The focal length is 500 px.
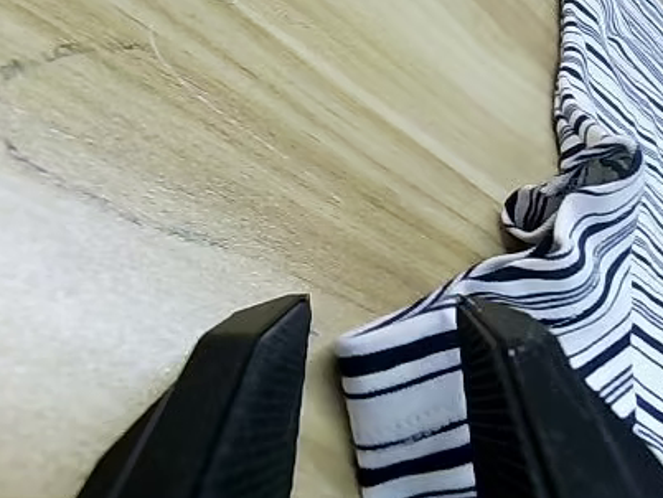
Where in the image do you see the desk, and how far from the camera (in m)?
(114, 76), 0.112 m

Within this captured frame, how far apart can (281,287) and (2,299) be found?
4.8 cm

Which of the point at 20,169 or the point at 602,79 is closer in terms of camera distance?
the point at 20,169

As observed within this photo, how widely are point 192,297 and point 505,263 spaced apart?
80 millimetres

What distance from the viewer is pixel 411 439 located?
10.7 centimetres

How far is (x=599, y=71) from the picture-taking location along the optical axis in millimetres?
231

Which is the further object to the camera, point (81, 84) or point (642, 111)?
point (642, 111)

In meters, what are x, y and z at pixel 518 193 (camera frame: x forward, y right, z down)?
(0.156, 0.060, -0.018)

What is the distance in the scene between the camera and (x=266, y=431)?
7.4 cm

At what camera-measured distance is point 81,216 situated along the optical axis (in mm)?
98

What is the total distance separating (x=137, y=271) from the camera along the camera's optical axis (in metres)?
0.099

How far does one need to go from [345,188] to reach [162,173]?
1.74 inches

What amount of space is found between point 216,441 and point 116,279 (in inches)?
1.87

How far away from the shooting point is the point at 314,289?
0.116 m

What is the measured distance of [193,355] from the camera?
75 millimetres

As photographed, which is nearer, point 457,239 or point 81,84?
point 81,84

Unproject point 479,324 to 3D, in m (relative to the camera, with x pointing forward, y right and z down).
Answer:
(0.079, 0.024, 0.012)

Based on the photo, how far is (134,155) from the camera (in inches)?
4.22
